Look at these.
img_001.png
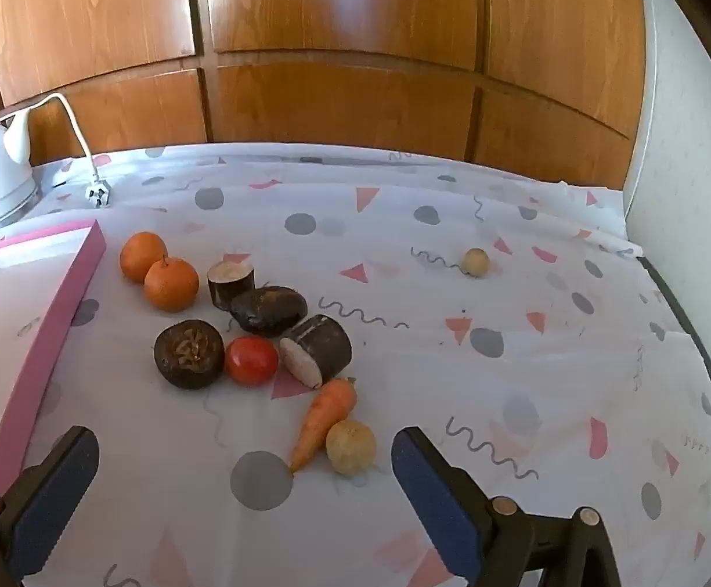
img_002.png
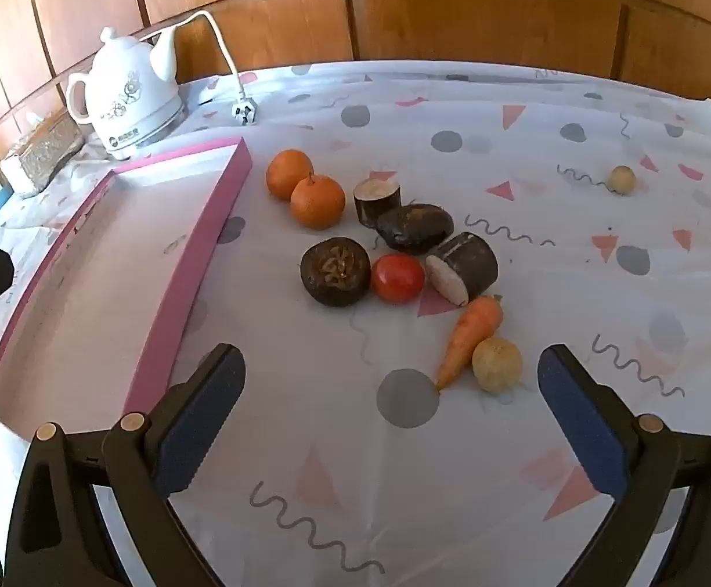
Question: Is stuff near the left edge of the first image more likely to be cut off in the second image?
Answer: no

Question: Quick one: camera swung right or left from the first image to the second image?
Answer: left

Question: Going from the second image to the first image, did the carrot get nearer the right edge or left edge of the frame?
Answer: left edge

